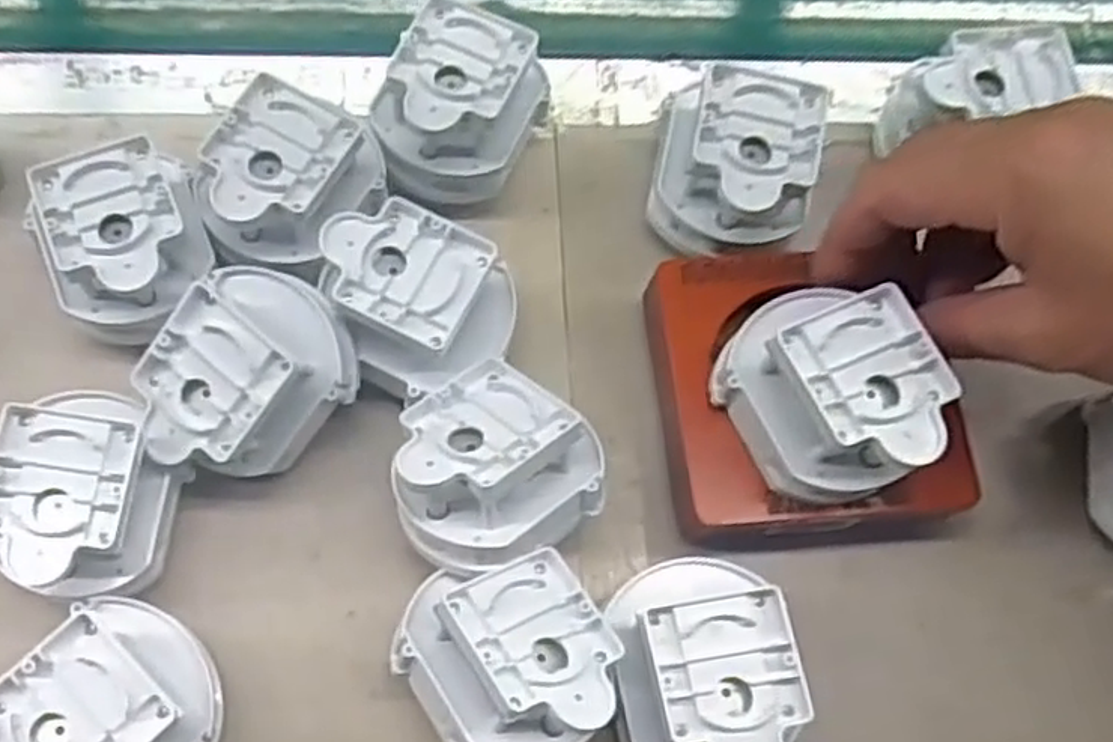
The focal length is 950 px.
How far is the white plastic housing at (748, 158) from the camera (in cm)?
36.0
